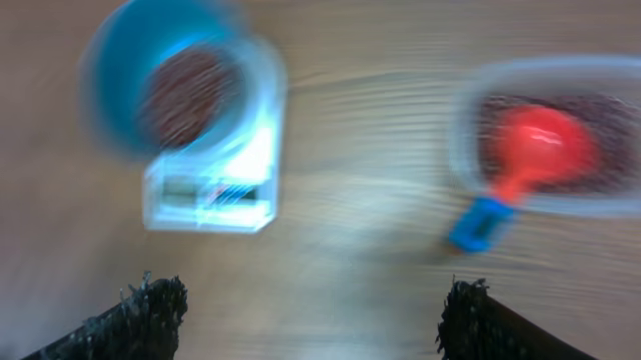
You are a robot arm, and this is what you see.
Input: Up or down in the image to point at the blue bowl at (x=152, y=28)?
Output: up
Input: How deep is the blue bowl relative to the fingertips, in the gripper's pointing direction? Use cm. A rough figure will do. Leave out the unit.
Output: 31
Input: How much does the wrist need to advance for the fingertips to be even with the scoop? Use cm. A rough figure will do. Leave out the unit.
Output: 20
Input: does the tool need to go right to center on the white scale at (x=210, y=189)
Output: No.
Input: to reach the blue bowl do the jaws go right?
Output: No.
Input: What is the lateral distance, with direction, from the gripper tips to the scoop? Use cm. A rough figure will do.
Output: 20 right
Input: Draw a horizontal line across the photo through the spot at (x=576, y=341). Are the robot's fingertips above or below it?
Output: Above.
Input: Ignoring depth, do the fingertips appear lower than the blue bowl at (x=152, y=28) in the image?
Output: Yes.
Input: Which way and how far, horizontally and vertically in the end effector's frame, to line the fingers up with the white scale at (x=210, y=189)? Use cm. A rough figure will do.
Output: 12 left and 10 down
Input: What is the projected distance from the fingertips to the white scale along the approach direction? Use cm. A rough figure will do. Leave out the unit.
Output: 26
